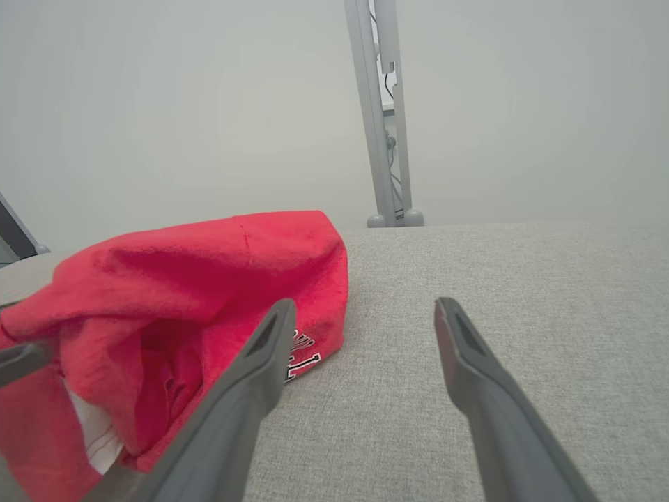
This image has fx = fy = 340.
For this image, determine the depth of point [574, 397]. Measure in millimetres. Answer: 176 mm
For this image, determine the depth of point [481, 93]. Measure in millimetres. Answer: 551 mm
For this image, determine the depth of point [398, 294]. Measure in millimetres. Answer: 277 mm
